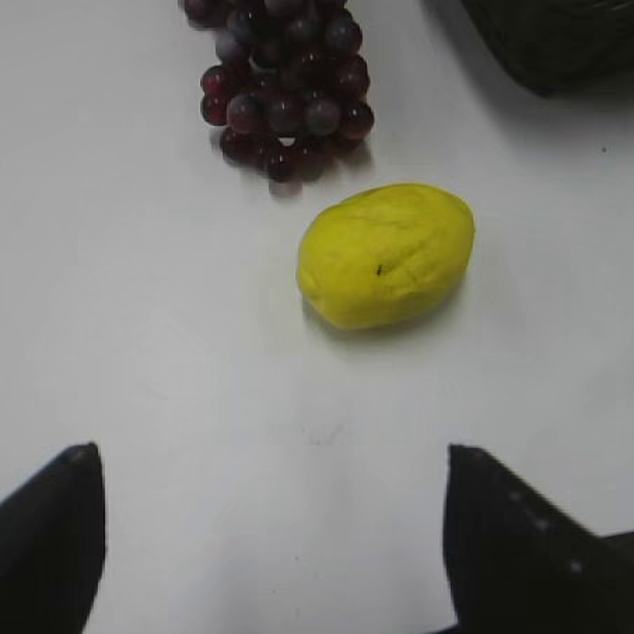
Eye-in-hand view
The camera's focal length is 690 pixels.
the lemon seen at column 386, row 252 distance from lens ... 26.3 centimeters
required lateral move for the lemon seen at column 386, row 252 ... right
